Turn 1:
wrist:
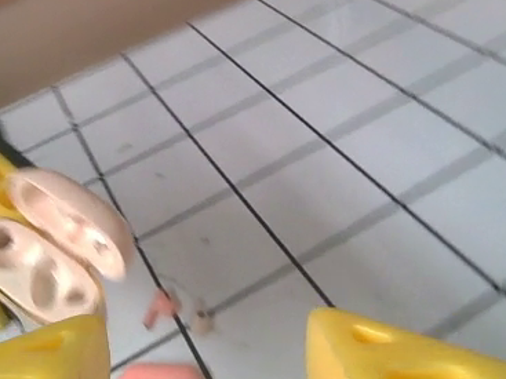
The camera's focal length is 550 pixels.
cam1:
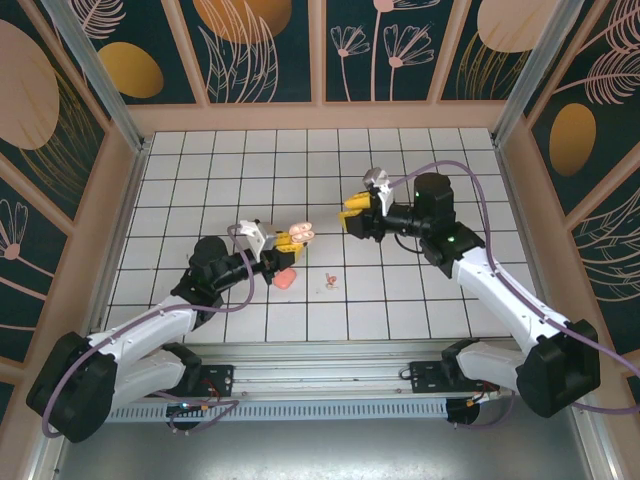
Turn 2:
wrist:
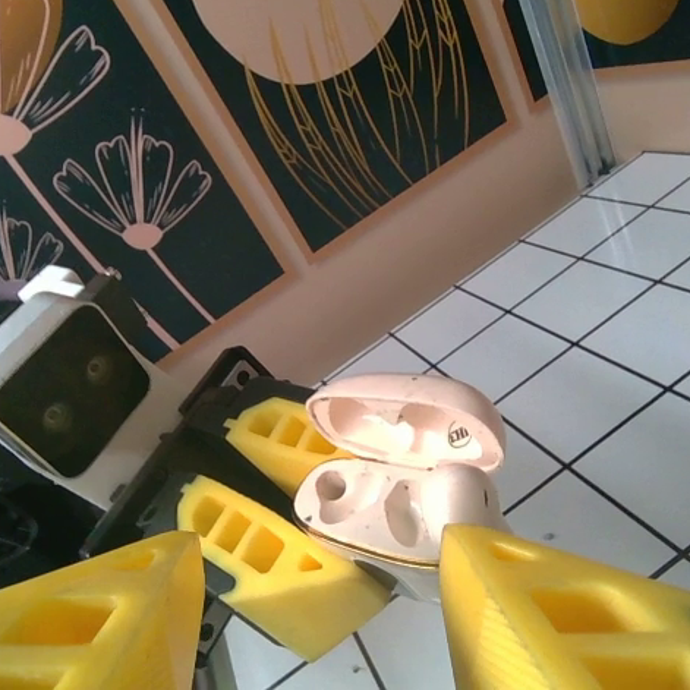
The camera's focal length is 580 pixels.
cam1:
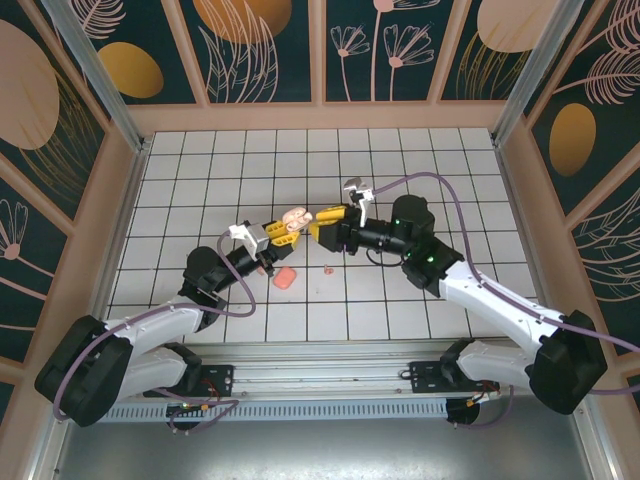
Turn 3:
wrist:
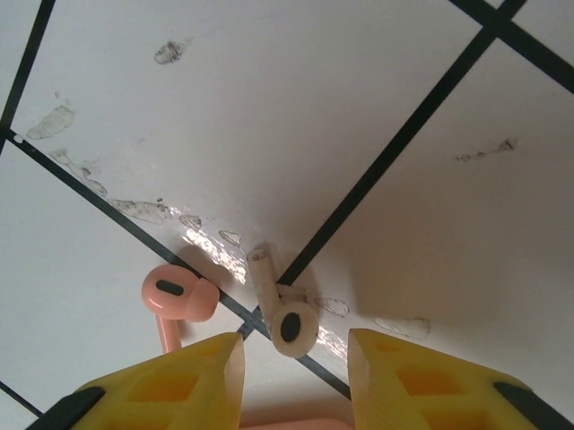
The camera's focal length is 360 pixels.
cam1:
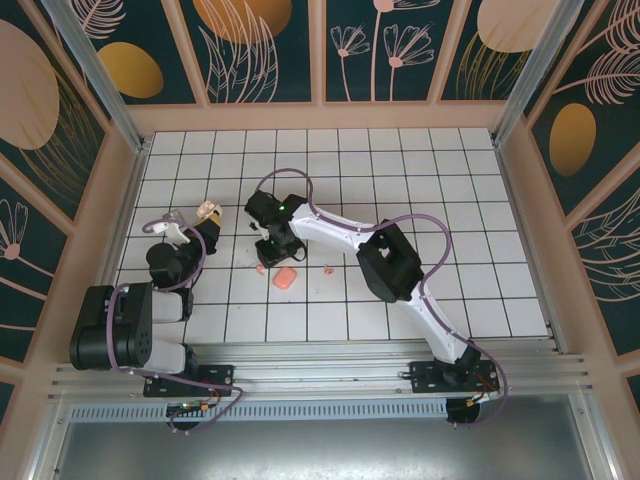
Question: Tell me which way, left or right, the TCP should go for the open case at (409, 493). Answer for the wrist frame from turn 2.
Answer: The open case at (409, 493)? right.

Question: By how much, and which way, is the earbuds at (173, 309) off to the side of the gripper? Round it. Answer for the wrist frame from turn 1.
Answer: For the earbuds at (173, 309): 2 centimetres to the left.

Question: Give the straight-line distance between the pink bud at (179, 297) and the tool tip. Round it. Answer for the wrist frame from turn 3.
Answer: I estimate 4 centimetres.

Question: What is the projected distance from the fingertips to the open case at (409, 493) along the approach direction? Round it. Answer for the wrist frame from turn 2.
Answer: It's 4 centimetres.

